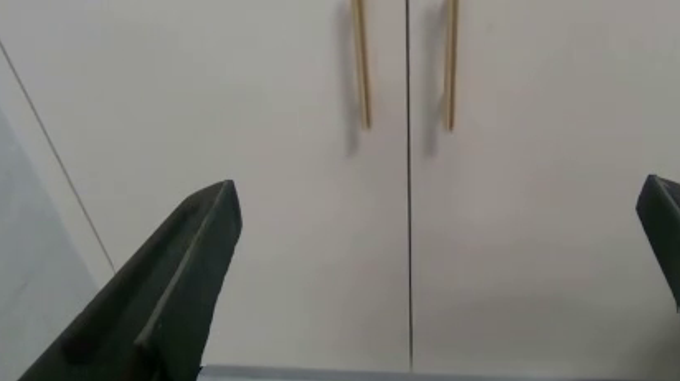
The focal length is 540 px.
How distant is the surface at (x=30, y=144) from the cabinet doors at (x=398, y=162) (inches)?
15.0 in
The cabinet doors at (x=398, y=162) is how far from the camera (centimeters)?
55.6 cm
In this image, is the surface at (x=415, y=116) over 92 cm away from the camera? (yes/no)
No
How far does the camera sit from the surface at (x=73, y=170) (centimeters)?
62.0 cm
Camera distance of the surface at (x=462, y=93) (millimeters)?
497 mm
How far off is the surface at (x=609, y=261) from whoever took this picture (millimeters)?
600 mm
